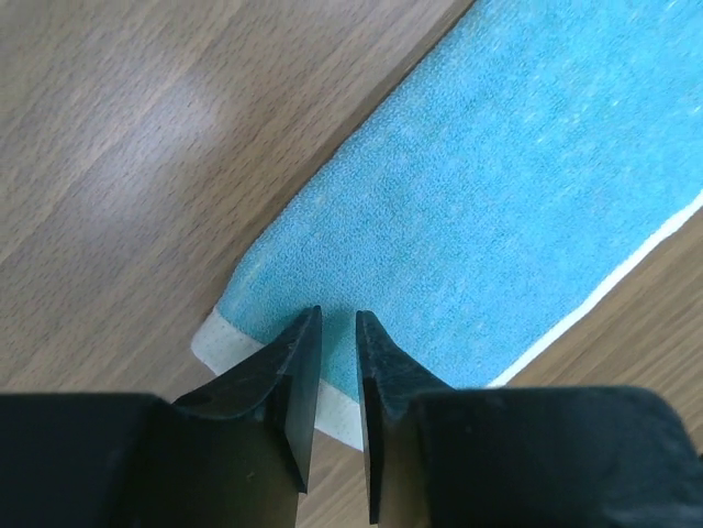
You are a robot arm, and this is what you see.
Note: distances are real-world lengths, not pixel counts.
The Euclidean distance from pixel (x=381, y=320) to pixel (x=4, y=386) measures 135 mm.
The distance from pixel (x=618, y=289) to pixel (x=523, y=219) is 69 mm.
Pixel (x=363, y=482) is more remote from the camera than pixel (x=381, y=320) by 37 mm.
